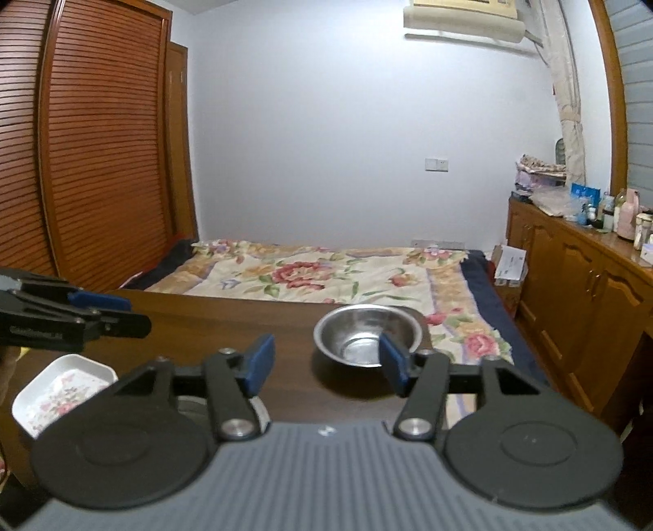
The depth of the surface at (267, 231) is 8.0 feet.
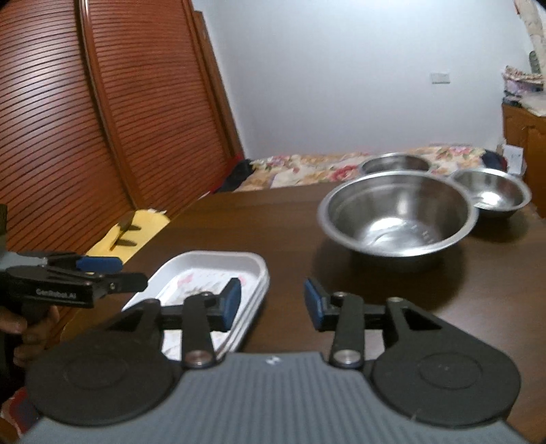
The depth of the surface at (316, 113) is 6.8 feet.
